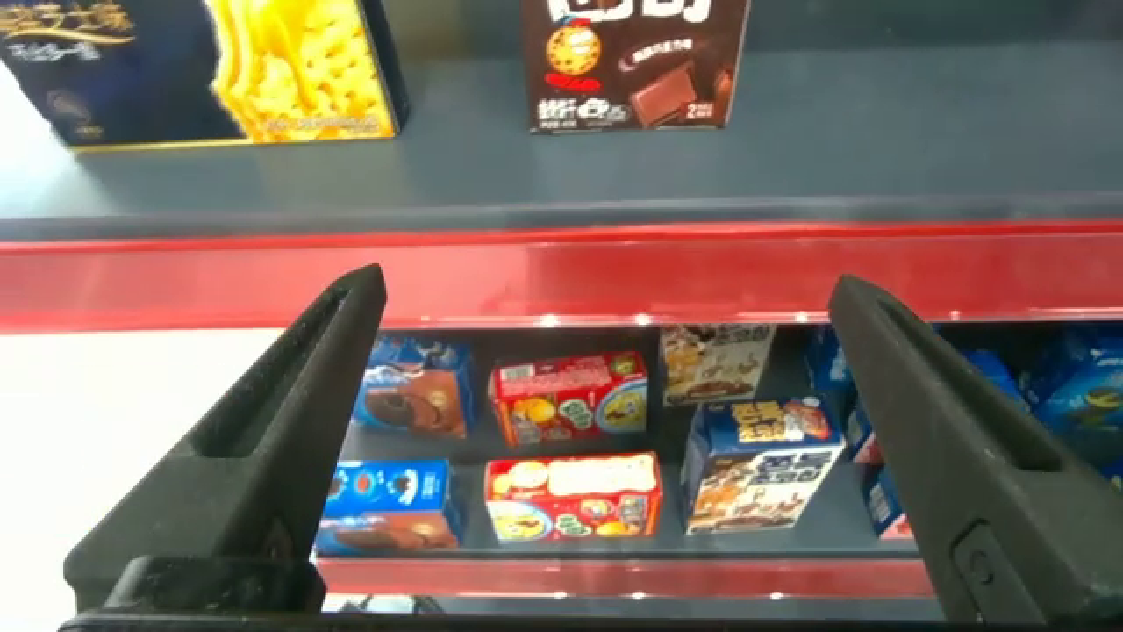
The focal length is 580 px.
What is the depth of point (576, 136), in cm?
26.8
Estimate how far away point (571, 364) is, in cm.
60.1
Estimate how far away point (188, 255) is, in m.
0.237
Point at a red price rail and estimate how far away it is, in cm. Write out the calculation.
Position in the image: (562, 281)
Opposite edges: (560, 229), (562, 323)
Span in the image = sqrt((562 - 560)^2 + (323 - 229)^2) = 94 px
True span ≈ 4.0 cm
Distance from the camera = focal length * true span / span in the image = 580 * 4.0 / 94 = 24.7 cm
